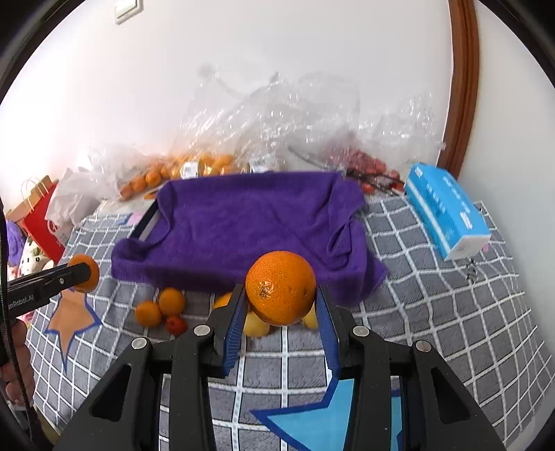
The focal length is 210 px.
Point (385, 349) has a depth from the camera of 6 centimetres.
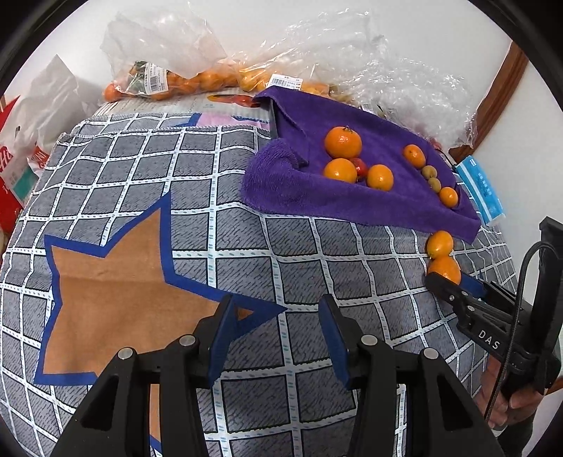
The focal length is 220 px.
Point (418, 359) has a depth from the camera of 6 centimetres.
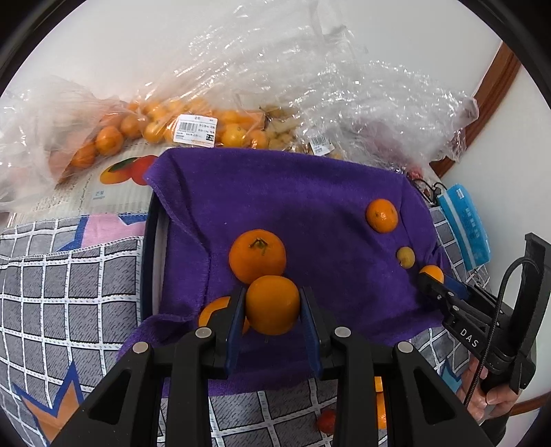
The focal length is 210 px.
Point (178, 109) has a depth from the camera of 21 centimetres.
